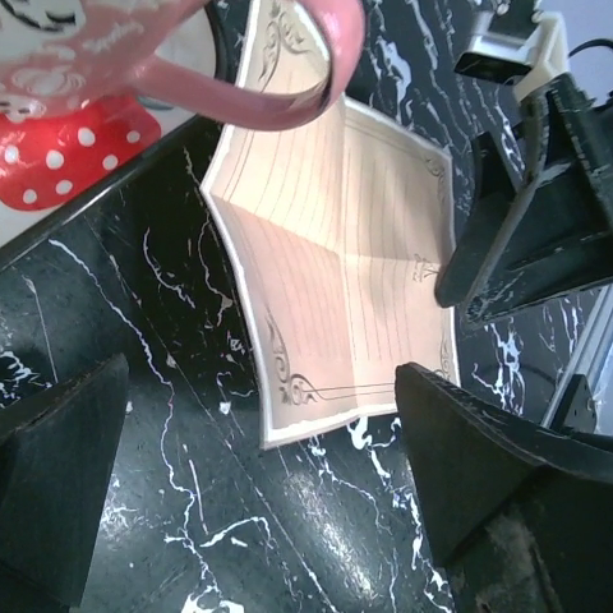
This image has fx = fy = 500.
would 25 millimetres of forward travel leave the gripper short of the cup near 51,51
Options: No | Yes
Yes
